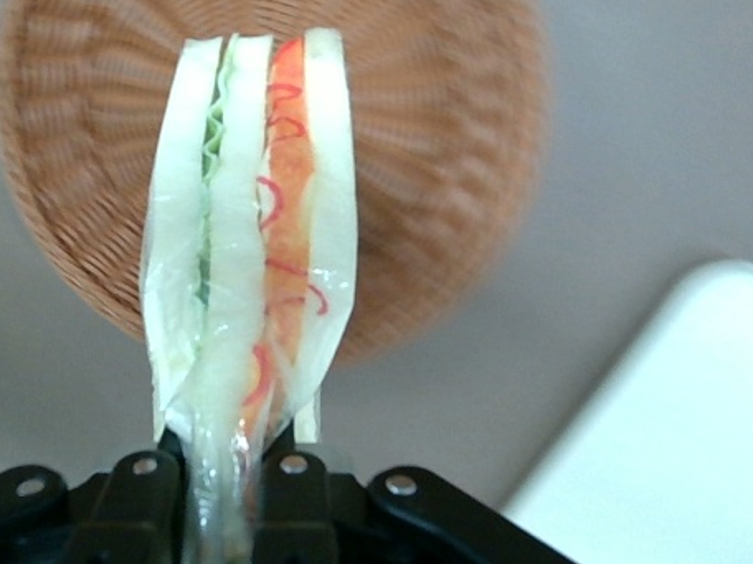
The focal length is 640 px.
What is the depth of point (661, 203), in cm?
36.6
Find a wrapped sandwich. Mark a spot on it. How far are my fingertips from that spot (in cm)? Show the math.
Where the fingertips would meet: at (239, 413), depth ≈ 16.3 cm
Wrapped sandwich: at (251, 251), depth ≈ 14.9 cm
Ahead = object depth - fingertip depth = 14.9 - 16.3 = -1.4 cm
Right of the fingertips ≈ 0.4 cm
Down from the fingertips ≈ -4.2 cm
Straight-line distance = sqrt(ahead^2 + right^2 + down^2) = sqrt((-1.4)^2 + 0.4^2 + (-4.2)^2) = 4.4 cm
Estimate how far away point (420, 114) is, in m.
0.362
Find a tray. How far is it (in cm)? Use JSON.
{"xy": [696, 449], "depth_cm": 39.0}
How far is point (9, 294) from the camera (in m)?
0.436
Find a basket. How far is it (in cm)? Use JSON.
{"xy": [415, 70], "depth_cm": 35.8}
